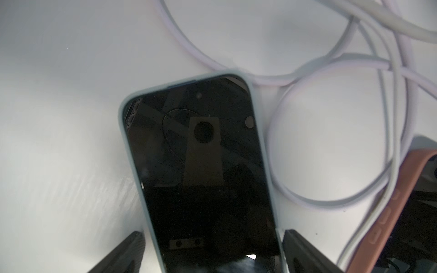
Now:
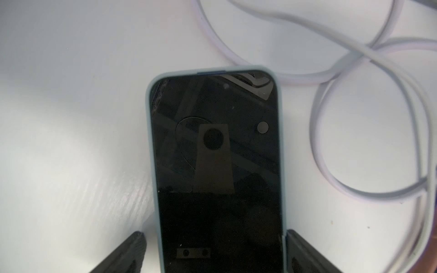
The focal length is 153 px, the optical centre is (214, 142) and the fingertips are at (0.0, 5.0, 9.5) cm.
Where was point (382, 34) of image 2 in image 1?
[338, 49]
